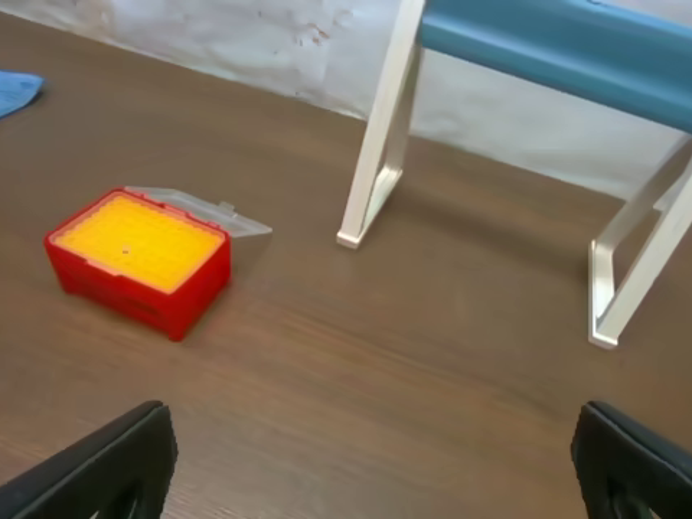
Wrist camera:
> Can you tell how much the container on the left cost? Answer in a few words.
Can't tell from the photo.
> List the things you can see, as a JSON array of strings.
["red box with a yellow top and clear lid", "blue object on pale legs", "blue item at the left edge", "brown wood-look surface", "pale wall or covering", "two dark gripper fingers"]
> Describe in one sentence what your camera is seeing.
A red box with a yellow top and an open clear lid sits on a brown wood-look surface, near a blue object on pale legs, with two dark gripper fingers at the bottom of the view.
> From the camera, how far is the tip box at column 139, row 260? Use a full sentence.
The tip box at column 139, row 260 sits 15.3 in from the camera.
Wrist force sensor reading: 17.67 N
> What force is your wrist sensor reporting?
My wrist sensor is reporting 17.67 N.
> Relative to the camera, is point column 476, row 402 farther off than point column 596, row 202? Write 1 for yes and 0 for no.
0
